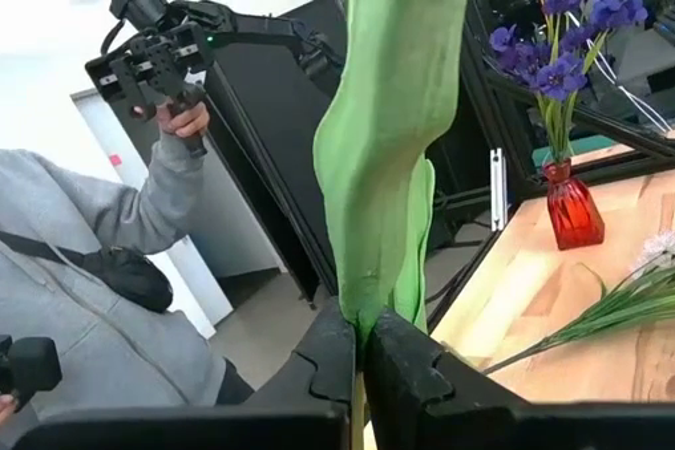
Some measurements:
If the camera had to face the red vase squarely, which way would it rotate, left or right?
right

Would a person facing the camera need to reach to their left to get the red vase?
yes

